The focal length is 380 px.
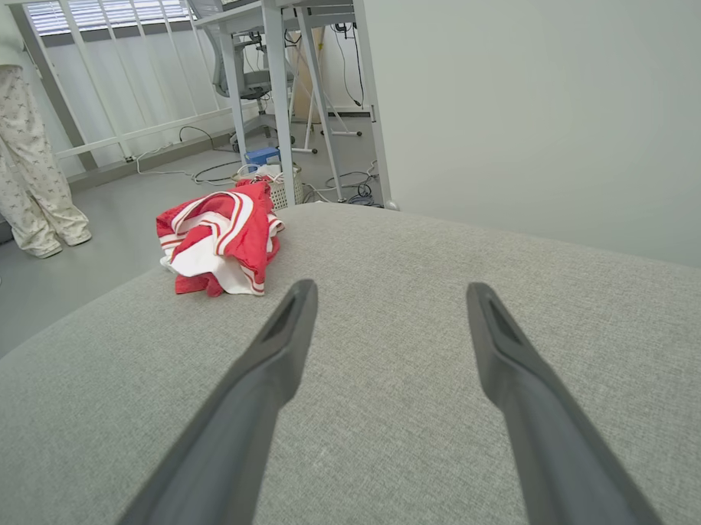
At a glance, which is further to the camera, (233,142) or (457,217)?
(233,142)

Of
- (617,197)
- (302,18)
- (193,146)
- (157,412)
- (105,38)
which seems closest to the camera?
(157,412)

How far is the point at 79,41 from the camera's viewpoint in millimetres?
2397

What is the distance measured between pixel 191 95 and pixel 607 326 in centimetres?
332.4

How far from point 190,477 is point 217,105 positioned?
11.408ft

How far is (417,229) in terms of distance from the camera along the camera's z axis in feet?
1.494

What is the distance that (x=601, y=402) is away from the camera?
0.206 m

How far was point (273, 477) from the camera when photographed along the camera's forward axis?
0.220m

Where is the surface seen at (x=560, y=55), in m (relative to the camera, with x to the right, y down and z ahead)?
(0.283, -0.280, 0.477)

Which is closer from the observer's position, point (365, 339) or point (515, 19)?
point (365, 339)

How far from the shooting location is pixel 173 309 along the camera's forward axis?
0.401 meters

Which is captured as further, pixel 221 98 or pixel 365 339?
pixel 221 98

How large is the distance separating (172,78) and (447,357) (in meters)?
3.259

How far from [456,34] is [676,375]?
0.557m

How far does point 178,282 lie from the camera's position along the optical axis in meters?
0.430

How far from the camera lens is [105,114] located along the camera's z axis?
2639 mm

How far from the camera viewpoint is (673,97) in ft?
1.344

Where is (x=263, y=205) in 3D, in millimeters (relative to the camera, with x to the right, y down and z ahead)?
(-98, -64, 431)

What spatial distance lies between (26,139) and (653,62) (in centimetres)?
197.7

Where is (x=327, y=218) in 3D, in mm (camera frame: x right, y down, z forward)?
(-32, -63, 541)

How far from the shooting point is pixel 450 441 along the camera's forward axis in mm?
209

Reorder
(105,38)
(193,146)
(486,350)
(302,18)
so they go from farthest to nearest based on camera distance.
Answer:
(193,146) → (105,38) → (302,18) → (486,350)

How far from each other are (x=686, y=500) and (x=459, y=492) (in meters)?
0.104
